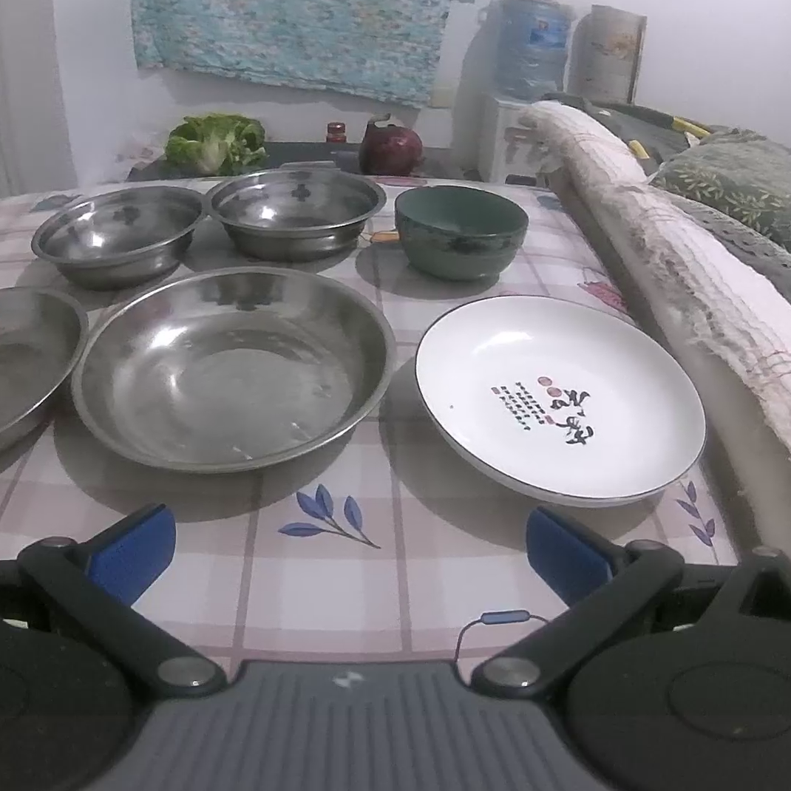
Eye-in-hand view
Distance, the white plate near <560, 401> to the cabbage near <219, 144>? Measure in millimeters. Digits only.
663
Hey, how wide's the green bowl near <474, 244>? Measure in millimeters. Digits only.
103
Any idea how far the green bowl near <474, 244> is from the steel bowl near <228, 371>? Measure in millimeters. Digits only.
208
